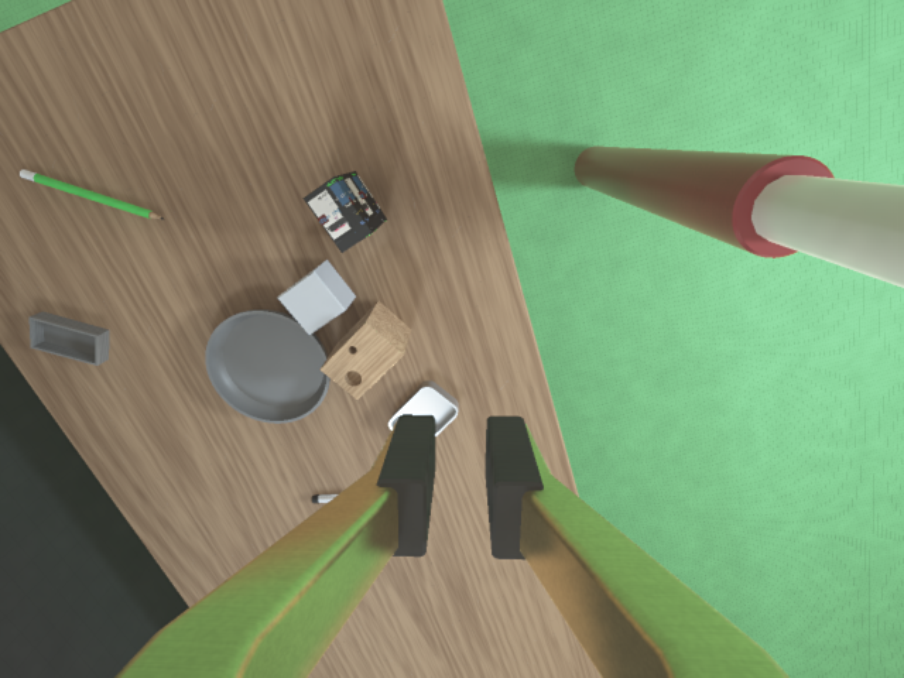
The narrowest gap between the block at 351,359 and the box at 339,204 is 7cm.
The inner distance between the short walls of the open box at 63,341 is 7cm.
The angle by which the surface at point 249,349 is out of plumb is 90 deg.
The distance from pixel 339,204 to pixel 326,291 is 9cm.
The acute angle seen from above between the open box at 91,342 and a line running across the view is 17 deg.
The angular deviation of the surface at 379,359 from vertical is 90 deg.
